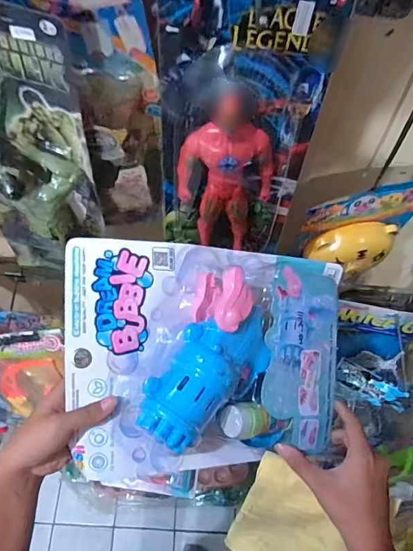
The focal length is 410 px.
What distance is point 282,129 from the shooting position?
438mm

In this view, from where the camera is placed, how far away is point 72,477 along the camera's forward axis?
47.70 inches

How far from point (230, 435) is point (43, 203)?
31.2 centimetres

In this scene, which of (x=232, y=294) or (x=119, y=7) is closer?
(x=232, y=294)

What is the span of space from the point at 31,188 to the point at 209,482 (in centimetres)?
102.8

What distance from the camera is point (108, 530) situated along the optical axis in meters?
1.155

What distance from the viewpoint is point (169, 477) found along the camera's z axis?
1.146 metres

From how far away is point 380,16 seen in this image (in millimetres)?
498

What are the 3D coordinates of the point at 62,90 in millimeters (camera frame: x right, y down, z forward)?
(-127, -153, 403)

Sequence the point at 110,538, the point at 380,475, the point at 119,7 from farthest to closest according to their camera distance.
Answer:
the point at 110,538
the point at 119,7
the point at 380,475

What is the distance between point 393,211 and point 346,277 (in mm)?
107

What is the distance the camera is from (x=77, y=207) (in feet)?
1.714

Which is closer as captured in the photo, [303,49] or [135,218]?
[303,49]

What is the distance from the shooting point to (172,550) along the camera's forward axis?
1149 millimetres

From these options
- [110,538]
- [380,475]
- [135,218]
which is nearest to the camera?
[380,475]

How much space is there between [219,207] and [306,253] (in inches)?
8.86

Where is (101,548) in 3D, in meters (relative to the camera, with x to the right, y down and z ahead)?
(-0.327, 0.846, 1.120)

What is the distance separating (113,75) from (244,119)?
0.151 meters

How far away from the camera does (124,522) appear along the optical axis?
117.3 centimetres

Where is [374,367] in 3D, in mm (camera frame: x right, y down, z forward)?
(340, 193, 833)

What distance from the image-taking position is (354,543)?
0.344 meters

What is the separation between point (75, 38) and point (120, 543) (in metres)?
1.278

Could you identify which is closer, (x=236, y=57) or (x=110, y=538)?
(x=236, y=57)
